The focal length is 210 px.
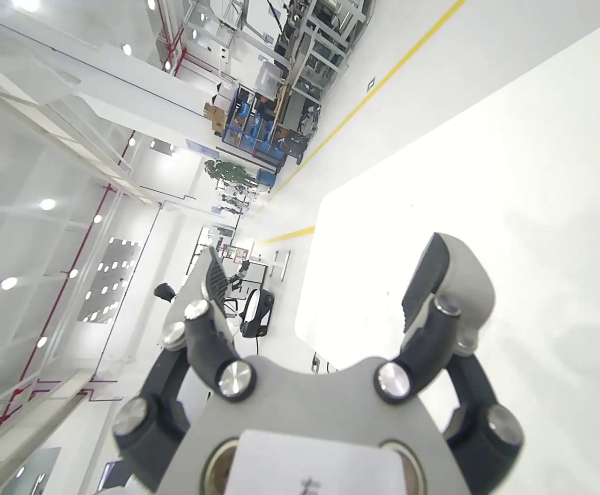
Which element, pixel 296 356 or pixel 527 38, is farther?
pixel 296 356

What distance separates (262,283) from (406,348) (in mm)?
4361

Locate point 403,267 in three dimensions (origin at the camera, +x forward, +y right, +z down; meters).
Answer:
(0.447, 0.184, 0.078)

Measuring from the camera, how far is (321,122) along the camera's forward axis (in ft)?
12.018

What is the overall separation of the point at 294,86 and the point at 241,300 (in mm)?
4146

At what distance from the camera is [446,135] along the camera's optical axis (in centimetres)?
44.0

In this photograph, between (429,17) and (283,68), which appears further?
(283,68)

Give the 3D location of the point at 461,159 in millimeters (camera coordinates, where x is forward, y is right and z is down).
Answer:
(395, 272, -137)

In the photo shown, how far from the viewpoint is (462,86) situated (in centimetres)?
129.4

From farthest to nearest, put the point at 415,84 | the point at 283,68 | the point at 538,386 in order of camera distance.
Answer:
the point at 283,68, the point at 415,84, the point at 538,386

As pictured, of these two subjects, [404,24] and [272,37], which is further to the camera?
[272,37]

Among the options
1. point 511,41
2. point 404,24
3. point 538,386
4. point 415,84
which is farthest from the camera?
point 404,24

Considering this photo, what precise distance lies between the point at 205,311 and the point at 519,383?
36.3 cm

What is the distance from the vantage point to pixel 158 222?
6.518m

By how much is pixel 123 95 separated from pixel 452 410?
6374 millimetres

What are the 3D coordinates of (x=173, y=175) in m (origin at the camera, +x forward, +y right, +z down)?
(6.641, -4.618, -1.784)

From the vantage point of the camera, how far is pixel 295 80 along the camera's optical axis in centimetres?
370.1

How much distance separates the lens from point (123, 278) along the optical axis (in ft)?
20.202

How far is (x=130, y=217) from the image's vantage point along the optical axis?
6.366 m

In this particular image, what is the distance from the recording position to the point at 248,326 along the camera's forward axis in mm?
2989

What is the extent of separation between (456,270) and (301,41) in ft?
14.994

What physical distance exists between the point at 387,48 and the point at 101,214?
821.5cm

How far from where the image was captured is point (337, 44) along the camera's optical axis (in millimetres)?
3471
